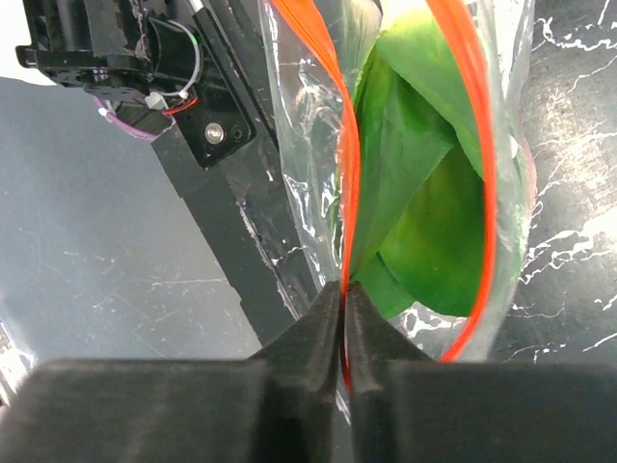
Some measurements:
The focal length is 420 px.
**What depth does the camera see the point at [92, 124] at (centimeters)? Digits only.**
48.0

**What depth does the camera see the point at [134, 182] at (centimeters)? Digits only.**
47.2

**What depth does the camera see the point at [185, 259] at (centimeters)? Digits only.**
46.4

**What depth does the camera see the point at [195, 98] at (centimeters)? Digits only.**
40.8

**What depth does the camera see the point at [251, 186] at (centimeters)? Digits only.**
41.4

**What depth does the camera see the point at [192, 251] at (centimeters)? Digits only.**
45.8

